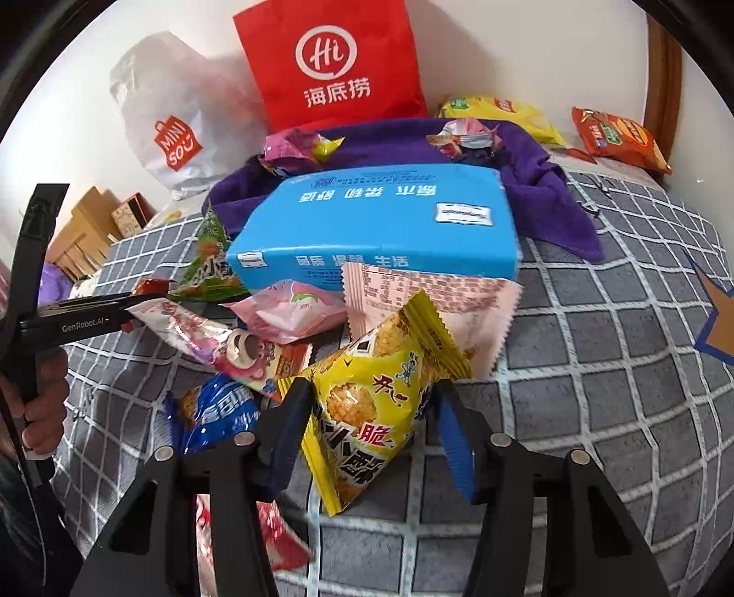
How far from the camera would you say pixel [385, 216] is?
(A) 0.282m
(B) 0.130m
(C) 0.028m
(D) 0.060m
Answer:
B
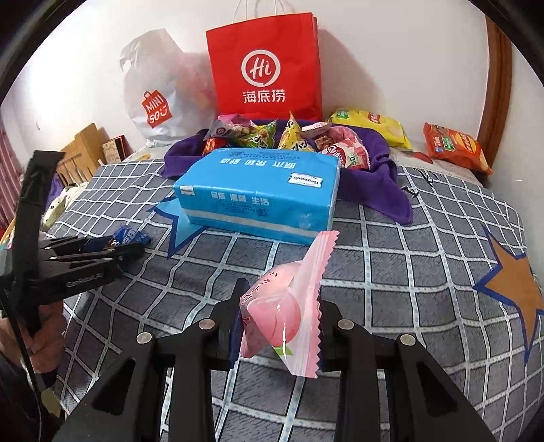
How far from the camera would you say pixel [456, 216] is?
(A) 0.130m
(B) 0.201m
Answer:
B
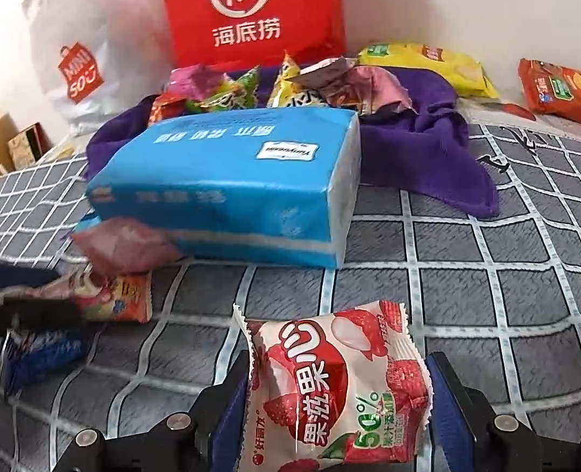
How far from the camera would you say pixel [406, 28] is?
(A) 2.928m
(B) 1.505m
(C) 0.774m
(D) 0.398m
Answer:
D
